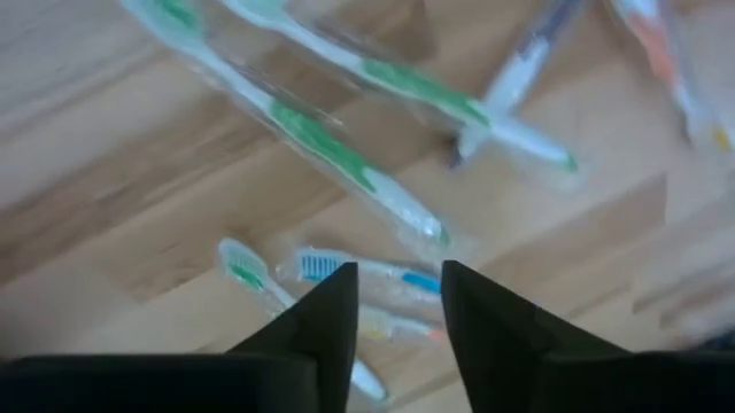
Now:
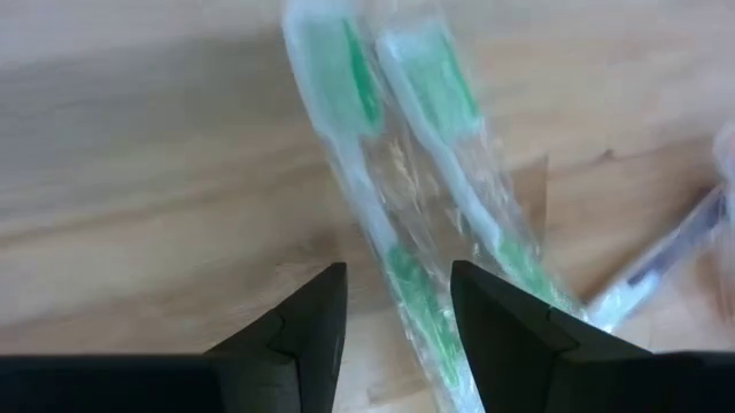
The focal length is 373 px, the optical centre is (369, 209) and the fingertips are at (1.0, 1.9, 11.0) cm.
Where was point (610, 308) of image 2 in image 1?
[509, 85]
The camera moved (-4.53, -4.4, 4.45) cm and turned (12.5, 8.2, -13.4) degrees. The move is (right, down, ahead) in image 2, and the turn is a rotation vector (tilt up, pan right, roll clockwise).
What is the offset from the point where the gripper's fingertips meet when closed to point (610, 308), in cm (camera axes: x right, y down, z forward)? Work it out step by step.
Match in image 1: (509, 85)
Lens distortion: small
Without the rotation = (509, 85) rotated by (-12.5, -8.2, 13.4) degrees = (461, 200)
Parallax in x = 461 - 610 = -149 px
Pixels from centre = 461 - 369 = 92 px
Depth = (focal length * move right - pixels from centre * move ahead) / parallax = (373 * (-4.53) - 92 * 4.45) / (-149) = (-1689.69 - 409.4) / (-149) = -2099.09 / (-149) = 14.1 cm
Right of the camera = (x - centre x) * depth / focal length = (610 - 369) * 14.1 / 373 = 9.1 cm
Down from the camera = (y - centre y) * depth / focal length = (308 - 209) * 14.1 / 373 = 3.7 cm
Offset = (right, down, depth) - fingertips = (9.1, 3.7, 14.1) - (1.0, 1.9, 11.0) = (8.1, 1.8, 3.1) cm
Between the fingers? no
